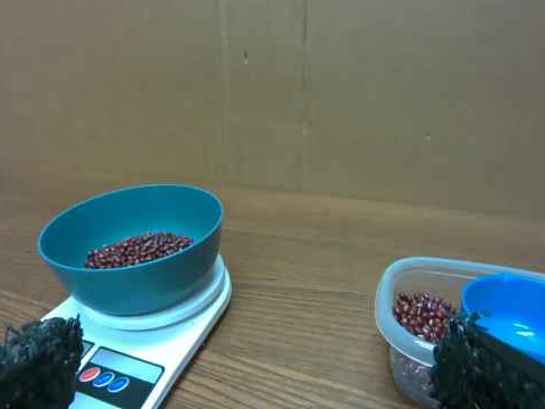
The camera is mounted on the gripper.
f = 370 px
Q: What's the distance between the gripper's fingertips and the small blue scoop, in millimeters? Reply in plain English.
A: The small blue scoop sits 300 millimetres from the gripper's fingertips.
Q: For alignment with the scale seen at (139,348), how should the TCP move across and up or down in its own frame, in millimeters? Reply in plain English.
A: Aligning the claw with the scale seen at (139,348) in the end effector's frame takes 107 millimetres to the left and 171 millimetres down.
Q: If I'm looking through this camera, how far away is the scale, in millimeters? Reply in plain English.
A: The camera is separated from the scale by 312 millimetres.
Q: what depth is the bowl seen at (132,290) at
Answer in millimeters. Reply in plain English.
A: The bowl seen at (132,290) sits 293 millimetres from the camera.
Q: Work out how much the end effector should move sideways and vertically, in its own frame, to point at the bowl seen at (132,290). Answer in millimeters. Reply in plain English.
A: The sideways and vertical offset from the gripper's axis to the bowl seen at (132,290) is 106 millimetres to the left and 114 millimetres down.
